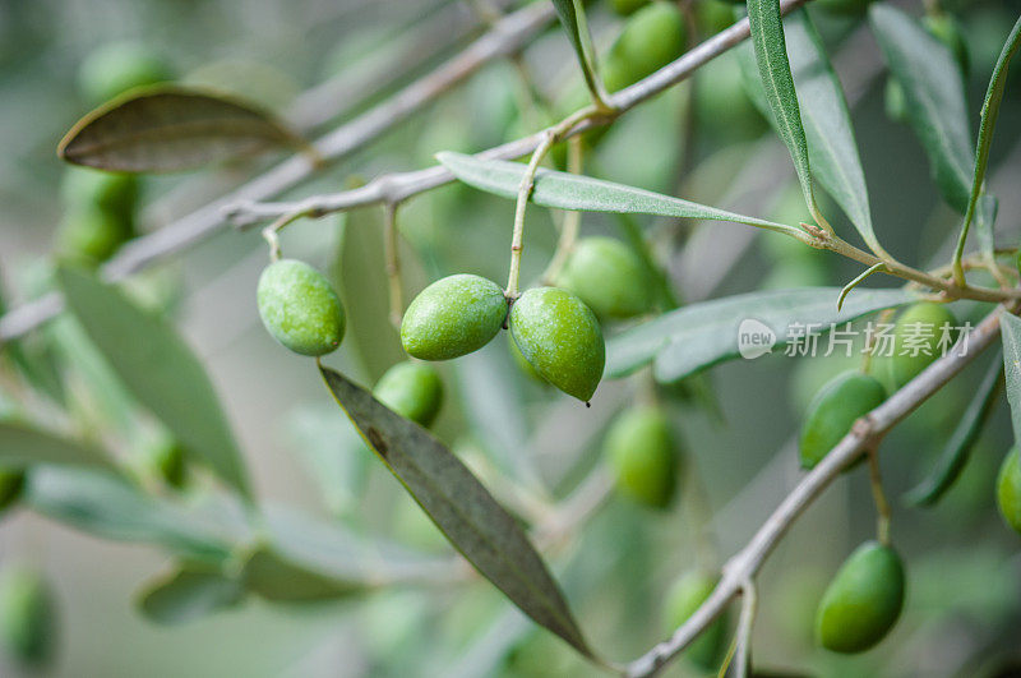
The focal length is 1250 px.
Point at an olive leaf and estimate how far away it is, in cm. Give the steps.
Position in the image: (585, 192)
Opposite edges: (437, 158), (799, 230)
Apparent size = √((799 − 437)² + (230 − 158)²) = 369 px
Real size ≈ 5.7 cm
Depth = focal length × real size ÷ apparent size = 1250 × 5.7 ÷ 369 = 19.3 cm
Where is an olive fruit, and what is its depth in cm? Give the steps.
Position in the image: (559, 340)
Opposite edges: (527, 290), (595, 391)
Apparent size = √((595 − 527)² + (391 − 290)²) = 122 px
Real size ≈ 1.8 cm
Depth = focal length × real size ÷ apparent size = 1250 × 1.8 ÷ 122 = 18.4 cm
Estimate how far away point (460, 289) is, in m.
0.18
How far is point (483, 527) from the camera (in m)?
0.21
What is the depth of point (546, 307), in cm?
18.4
